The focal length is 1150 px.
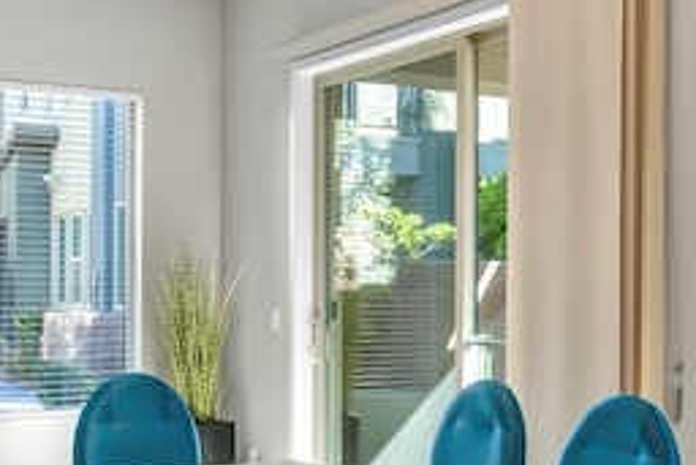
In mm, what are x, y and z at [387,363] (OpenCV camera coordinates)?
(179, 595, 5214)

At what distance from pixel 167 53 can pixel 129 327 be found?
1.50 meters

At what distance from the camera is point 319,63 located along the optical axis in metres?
5.49

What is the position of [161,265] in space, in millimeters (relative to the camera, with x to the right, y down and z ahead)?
(-1009, 179, 6212)

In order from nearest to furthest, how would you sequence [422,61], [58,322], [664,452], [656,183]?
[664,452] → [656,183] → [422,61] → [58,322]

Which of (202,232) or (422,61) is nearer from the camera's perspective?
(422,61)

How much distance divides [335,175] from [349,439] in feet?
4.21

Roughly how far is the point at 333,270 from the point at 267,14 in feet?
4.55

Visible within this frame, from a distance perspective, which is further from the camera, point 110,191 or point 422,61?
point 110,191

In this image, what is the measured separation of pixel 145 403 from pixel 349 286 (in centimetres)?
205

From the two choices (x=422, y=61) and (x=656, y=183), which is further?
(x=422, y=61)

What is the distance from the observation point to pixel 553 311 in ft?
12.8

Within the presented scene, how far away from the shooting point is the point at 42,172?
5.97 metres

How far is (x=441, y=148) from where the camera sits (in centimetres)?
491

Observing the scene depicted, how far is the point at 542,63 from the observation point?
13.0 feet

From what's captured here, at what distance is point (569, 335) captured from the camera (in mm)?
3802

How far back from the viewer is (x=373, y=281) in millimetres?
5323

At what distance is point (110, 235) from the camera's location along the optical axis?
6169 millimetres

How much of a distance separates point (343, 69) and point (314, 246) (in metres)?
0.88

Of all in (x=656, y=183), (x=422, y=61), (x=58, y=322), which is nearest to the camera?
(x=656, y=183)

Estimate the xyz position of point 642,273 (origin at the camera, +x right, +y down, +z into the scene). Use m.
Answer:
(0.91, 0.13, 3.58)

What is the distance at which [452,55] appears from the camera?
4873 mm

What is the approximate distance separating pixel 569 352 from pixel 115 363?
3080mm
